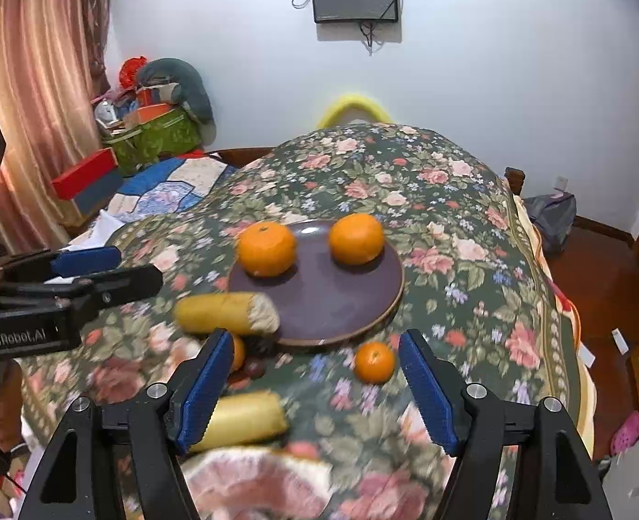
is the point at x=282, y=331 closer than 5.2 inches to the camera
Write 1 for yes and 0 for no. 0
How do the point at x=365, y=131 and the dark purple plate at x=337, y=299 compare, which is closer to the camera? The dark purple plate at x=337, y=299 is closer to the camera.
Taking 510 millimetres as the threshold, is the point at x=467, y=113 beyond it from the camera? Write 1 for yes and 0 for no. 1
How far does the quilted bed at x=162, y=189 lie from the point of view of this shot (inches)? 35.5 inches from the camera.
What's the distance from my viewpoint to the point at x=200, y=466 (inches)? The point at x=200, y=466 sits about 5.9 inches away.
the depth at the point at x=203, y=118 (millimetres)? About 1478 millimetres.
